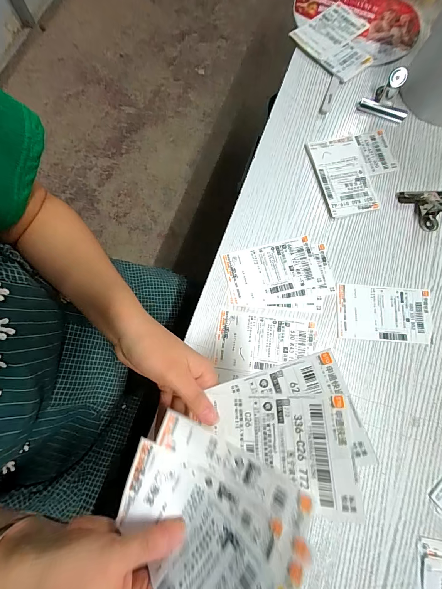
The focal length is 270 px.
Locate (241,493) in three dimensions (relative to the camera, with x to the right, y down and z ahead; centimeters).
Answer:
(1.5, 14.9, 20.2)

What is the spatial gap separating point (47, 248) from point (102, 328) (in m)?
0.108

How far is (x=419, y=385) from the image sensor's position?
1.141ft

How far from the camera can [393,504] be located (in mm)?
317

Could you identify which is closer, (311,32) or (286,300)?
(286,300)

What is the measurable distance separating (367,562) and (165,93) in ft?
5.295

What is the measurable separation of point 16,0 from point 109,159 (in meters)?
0.781

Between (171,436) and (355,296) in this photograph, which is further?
(355,296)

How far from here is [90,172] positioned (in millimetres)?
1143

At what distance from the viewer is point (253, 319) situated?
0.361 m

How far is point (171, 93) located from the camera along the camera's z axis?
1.240 m

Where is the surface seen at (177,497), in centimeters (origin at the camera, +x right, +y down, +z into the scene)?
(-3.6, 16.6, 22.1)

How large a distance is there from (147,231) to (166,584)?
104.8 cm

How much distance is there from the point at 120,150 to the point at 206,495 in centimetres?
130.3

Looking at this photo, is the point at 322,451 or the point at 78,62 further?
the point at 78,62

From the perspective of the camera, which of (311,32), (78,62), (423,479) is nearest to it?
(423,479)

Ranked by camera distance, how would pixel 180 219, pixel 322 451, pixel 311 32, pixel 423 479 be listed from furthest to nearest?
pixel 180 219 > pixel 311 32 > pixel 423 479 > pixel 322 451

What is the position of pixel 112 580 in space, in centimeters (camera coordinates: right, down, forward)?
(-7.7, 20.4, 19.3)

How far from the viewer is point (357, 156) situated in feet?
1.383

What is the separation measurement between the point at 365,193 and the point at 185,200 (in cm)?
86.6

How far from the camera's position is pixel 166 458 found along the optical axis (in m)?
0.229

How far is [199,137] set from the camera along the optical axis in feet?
4.096

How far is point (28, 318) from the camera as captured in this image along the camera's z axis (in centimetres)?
29.0
